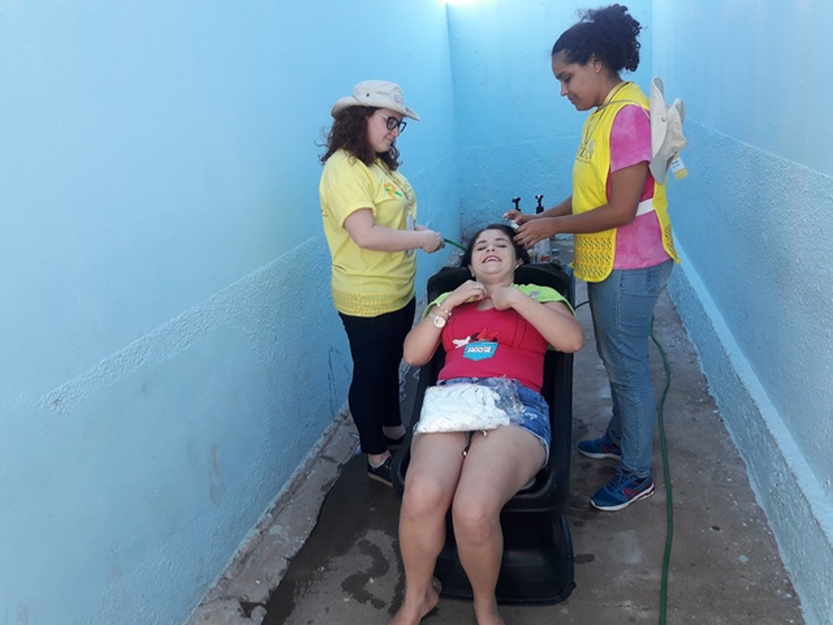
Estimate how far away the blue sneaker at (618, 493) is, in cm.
255.7
